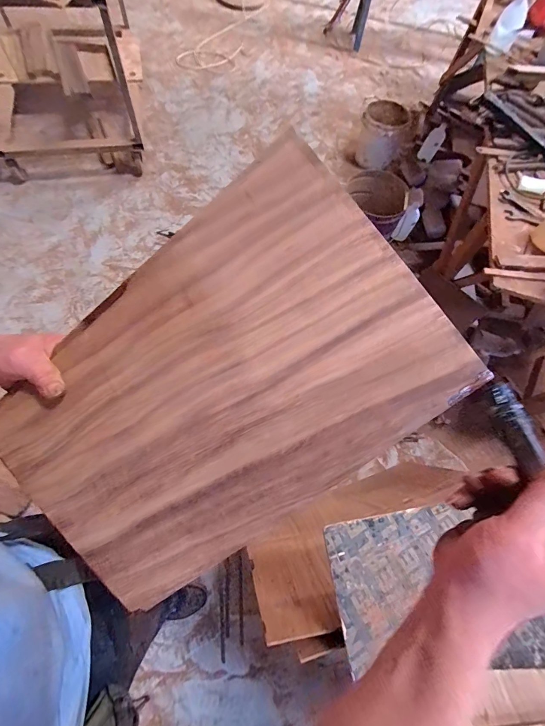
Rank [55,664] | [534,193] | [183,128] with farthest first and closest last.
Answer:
[183,128]
[534,193]
[55,664]

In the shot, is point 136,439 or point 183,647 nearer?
point 136,439

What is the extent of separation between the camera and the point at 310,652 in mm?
501

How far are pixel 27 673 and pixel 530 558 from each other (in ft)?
1.25

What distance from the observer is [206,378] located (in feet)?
1.10

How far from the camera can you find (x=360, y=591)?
1.626 feet

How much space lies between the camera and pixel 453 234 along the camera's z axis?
1474 mm

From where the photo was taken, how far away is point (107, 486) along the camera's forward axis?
36.0 cm

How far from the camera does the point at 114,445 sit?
353 mm

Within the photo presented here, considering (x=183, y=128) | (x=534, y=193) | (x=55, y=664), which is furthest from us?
(x=183, y=128)

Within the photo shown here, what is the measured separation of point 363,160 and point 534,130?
3.865 ft

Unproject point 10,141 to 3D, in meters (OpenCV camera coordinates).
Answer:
(-1.153, -0.973, 1.449)

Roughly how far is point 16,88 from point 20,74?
7.16 inches

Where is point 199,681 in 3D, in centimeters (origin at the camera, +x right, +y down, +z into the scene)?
(-22.3, 97.4, 101.1)

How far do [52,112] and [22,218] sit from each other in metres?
0.70

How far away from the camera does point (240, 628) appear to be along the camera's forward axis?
40.46 inches

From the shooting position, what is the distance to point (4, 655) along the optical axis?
245 millimetres

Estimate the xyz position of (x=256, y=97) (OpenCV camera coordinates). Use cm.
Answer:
(-10.9, -175.5, 221.1)

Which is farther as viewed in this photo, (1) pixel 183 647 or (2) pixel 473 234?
(2) pixel 473 234

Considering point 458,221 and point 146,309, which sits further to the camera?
point 458,221

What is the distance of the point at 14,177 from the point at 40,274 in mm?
555

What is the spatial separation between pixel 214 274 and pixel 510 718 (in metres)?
0.68

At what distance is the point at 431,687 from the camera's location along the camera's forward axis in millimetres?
211
